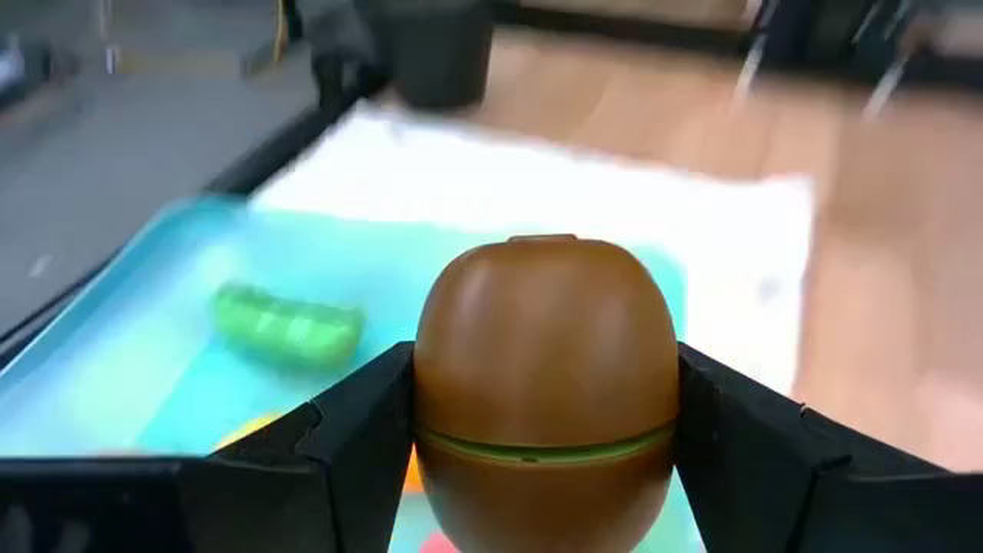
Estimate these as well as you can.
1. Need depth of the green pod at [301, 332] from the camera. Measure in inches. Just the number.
9.5
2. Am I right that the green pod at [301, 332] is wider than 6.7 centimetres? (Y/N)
N
